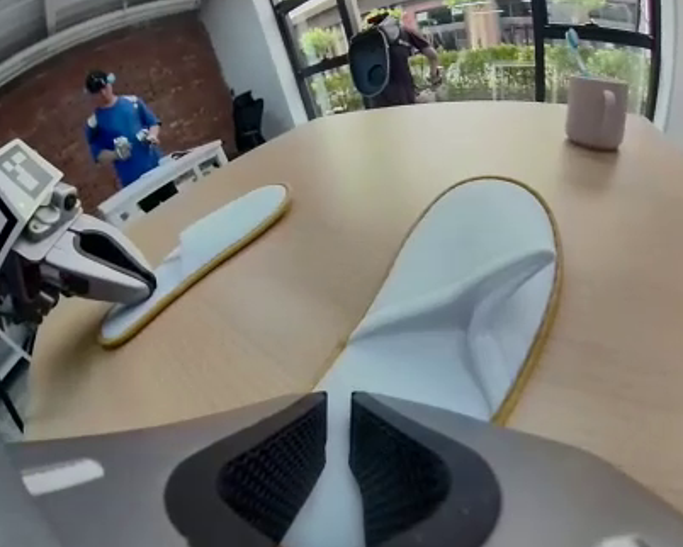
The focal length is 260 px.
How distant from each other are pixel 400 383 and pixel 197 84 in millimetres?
4172

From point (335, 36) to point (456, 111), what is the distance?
275.4cm

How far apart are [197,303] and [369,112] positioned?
72.8 cm

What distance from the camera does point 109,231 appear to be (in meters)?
0.215

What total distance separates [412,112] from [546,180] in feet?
1.554

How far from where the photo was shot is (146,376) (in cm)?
15.6

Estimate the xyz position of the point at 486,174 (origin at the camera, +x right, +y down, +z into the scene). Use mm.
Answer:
(156, -107, 243)

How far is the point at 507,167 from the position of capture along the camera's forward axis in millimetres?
243

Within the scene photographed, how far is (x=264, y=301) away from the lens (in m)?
0.185

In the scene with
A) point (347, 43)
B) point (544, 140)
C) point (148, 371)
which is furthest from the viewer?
point (347, 43)

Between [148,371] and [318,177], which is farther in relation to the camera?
[318,177]

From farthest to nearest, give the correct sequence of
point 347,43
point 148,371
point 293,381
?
point 347,43 > point 148,371 > point 293,381

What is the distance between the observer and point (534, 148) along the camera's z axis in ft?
0.868

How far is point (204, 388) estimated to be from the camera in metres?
0.140

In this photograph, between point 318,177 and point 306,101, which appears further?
point 306,101

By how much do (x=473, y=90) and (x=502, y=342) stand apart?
102.61 inches

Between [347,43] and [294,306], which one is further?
[347,43]

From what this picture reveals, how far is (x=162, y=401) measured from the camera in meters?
0.138

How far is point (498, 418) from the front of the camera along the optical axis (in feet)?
0.337

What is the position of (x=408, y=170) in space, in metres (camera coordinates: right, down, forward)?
(0.082, -0.126, 0.294)

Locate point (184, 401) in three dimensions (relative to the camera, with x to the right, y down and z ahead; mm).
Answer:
(-97, 80, 135)

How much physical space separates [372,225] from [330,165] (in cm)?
21.1

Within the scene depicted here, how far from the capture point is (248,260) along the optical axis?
0.771 feet
